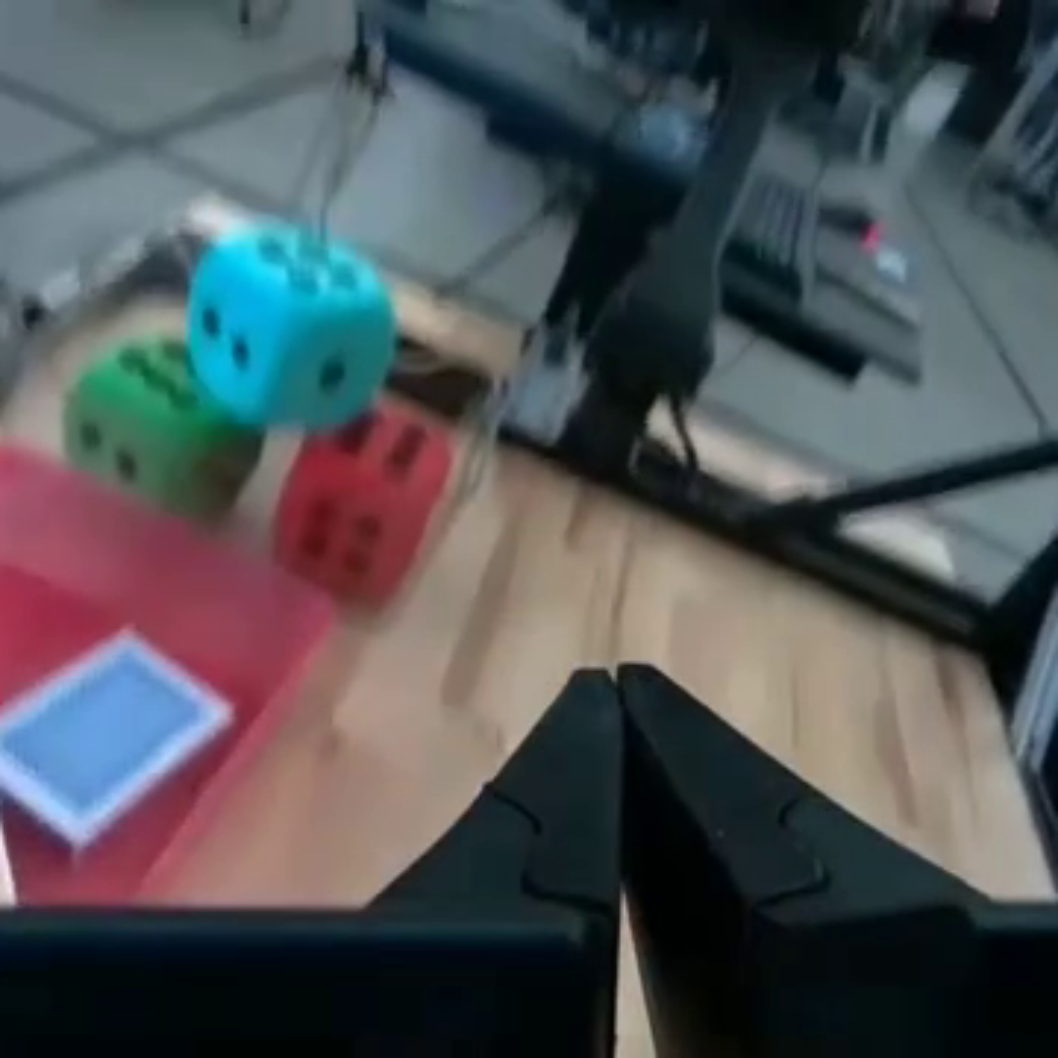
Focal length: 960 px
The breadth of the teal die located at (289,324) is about eleven centimetres.
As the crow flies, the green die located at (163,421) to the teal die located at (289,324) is nine centimetres.
